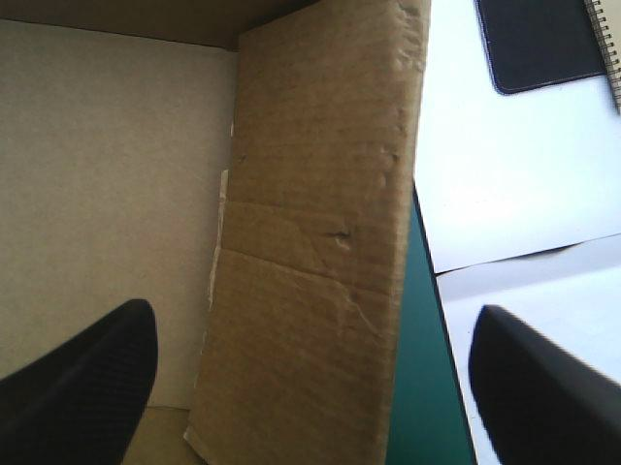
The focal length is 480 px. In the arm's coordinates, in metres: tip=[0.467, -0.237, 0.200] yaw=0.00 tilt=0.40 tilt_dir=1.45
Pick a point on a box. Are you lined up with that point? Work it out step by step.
Box: at (123, 128)
Going straight down, the gripper lands at: (297, 281)
Error right in the image ~ -0.088 m
Error up in the image ~ 0.074 m
Image right, in the arm's axes = (cos(yaw), sin(yaw)) = (cos(0.00), sin(0.00)) = (1.000, 0.000)
Image up, in the arm's axes = (-sin(yaw), cos(yaw)) = (0.000, 1.000)
Move = error right * image right + error up * image up = -0.088 * (1.000, 0.000) + 0.074 * (0.000, 1.000) = (-0.088, 0.074) m
Target = tip + move = (0.467, -0.237) + (-0.088, 0.074) = (0.379, -0.163) m
Distance to move = sqrt((-0.088)**2 + 0.074**2) = 0.115 m
Lined up (within 0.02 m)? 0.115 >= 0.02, so no
